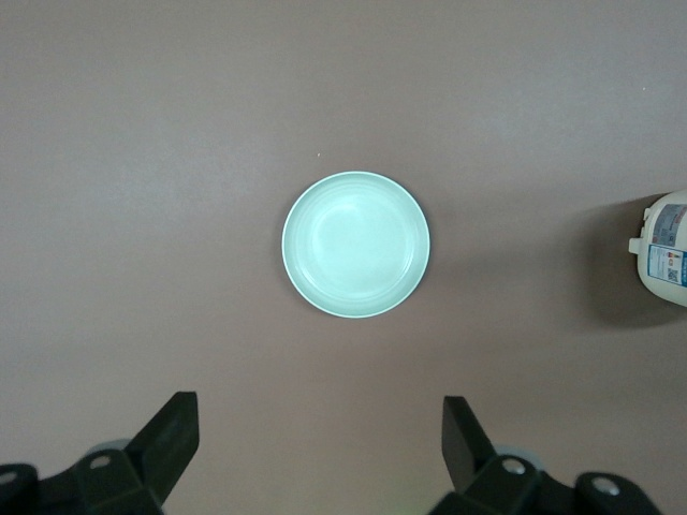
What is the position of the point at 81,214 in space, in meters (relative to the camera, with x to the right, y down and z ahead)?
(-0.355, -0.066, 0.552)

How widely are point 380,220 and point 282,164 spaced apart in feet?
0.48

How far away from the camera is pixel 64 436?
24.05 inches

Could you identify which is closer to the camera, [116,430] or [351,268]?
[351,268]

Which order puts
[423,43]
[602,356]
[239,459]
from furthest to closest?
[239,459]
[602,356]
[423,43]

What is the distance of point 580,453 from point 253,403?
47.3 centimetres

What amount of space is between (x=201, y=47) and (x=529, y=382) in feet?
2.03

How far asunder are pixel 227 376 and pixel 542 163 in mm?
510

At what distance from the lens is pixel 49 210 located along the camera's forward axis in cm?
55.3

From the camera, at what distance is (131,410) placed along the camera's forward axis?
23.69 inches

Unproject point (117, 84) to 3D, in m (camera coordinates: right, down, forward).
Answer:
(-0.289, -0.226, 0.522)

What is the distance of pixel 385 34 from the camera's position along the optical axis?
0.51 metres

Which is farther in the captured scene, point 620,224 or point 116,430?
point 116,430

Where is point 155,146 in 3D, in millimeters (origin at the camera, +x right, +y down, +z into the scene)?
(-247, -151, 534)

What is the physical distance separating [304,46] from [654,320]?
0.58 meters

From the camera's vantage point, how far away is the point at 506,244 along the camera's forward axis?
546 mm

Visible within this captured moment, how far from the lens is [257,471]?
0.61 m

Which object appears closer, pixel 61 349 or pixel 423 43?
pixel 423 43

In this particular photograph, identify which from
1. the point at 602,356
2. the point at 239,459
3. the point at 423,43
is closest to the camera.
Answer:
the point at 423,43

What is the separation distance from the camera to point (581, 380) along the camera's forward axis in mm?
576

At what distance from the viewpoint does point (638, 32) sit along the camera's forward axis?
0.50 metres

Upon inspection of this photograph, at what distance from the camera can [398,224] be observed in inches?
21.36

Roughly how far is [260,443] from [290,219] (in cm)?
33.1
